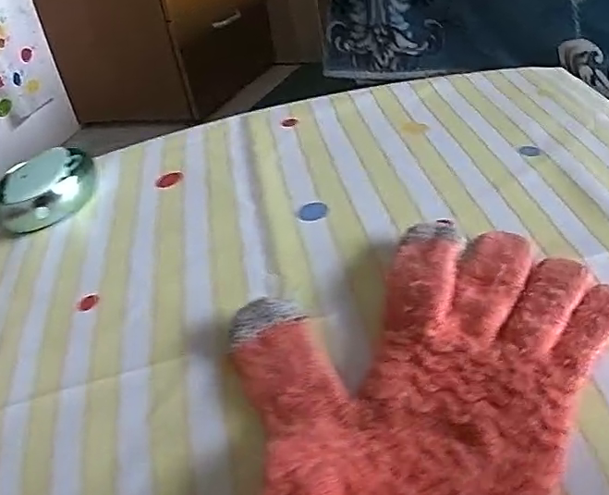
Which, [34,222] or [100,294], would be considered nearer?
[100,294]

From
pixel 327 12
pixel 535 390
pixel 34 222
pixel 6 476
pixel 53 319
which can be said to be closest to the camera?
pixel 535 390

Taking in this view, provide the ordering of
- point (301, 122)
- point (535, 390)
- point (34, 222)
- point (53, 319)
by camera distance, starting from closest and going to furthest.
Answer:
point (535, 390), point (53, 319), point (34, 222), point (301, 122)

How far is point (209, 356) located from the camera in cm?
20.2

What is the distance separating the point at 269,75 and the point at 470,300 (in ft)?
4.774

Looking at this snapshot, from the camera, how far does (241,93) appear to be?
1465 mm

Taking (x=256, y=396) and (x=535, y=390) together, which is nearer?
(x=535, y=390)

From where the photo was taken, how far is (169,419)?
182 mm

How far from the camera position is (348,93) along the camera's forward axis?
1.184ft

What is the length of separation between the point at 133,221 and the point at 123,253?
0.027m

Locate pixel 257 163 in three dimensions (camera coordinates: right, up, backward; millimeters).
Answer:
(-26, 46, -307)

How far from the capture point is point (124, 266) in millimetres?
256

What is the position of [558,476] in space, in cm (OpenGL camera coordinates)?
(7.0, -6.1, -13.6)

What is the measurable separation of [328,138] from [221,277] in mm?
118

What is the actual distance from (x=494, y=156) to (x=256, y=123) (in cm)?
14.6

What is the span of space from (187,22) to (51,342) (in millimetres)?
1180

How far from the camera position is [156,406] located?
0.615 feet

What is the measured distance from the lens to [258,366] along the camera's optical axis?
0.183m

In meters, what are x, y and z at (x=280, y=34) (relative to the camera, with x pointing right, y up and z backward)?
(-0.076, 0.599, -1.519)

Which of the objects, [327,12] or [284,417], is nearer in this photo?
[284,417]

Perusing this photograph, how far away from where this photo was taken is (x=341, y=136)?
31.6cm

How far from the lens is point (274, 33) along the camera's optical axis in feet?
4.985

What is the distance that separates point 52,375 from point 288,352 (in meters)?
0.102
